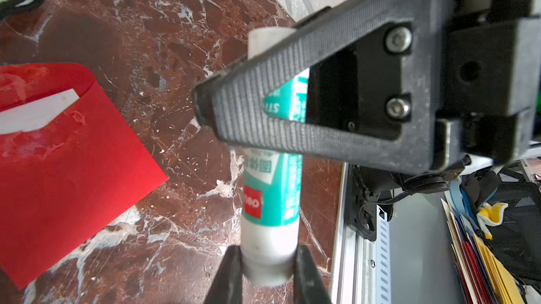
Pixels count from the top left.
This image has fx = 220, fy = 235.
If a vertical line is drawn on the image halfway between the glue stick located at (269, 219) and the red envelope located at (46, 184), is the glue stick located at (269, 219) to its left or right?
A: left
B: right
B
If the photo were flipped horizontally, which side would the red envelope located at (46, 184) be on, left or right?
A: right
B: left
A
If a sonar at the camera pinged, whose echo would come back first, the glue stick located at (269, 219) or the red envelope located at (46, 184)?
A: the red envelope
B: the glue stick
B
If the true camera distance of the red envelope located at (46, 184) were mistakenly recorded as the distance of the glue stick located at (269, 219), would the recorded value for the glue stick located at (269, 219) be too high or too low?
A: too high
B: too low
A
